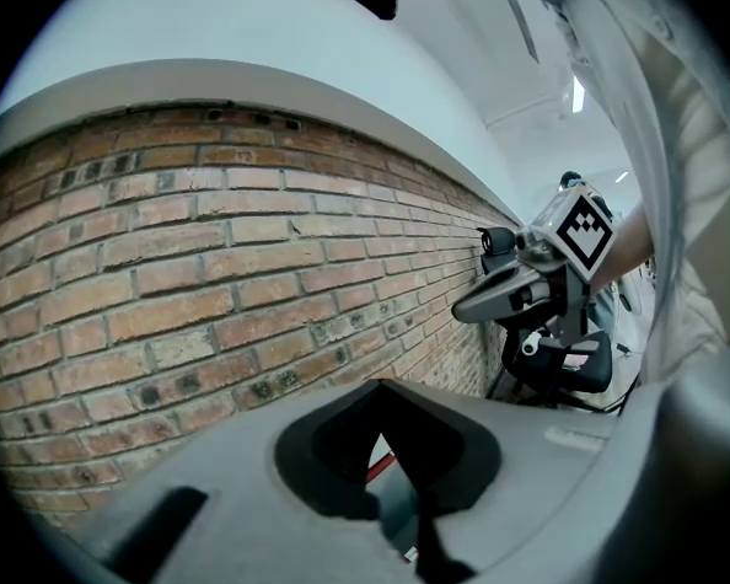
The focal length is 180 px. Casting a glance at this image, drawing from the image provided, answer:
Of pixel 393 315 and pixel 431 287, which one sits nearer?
pixel 393 315

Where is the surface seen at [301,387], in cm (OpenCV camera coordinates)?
(-13.1, 19.7, 34.9)

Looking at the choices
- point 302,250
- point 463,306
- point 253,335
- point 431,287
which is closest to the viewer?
point 463,306

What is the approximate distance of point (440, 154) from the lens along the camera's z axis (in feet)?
1.949

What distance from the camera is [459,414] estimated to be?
63 millimetres

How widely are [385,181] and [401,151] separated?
0.226m

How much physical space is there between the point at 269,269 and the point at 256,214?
0.376ft

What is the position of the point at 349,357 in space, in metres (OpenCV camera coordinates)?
(-0.037, 0.155, 0.426)

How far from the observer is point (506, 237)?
0.872 metres

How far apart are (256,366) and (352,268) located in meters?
0.297

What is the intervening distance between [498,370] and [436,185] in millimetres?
1433

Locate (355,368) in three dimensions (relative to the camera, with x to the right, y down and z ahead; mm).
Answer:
(-23, 186, 433)

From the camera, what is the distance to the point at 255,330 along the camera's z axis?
1.016 ft

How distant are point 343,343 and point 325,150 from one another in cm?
50.3

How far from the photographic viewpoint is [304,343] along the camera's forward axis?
364 millimetres

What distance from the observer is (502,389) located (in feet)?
3.630

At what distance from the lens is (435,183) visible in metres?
0.779

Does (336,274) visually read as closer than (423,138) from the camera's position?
Yes

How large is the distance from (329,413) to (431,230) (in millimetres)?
760

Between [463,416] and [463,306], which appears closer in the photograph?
[463,416]

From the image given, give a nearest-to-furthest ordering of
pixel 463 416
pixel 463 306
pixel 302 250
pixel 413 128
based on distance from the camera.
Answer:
pixel 463 416 → pixel 463 306 → pixel 302 250 → pixel 413 128

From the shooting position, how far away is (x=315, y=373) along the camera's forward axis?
0.371 metres

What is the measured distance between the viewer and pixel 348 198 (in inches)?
18.18
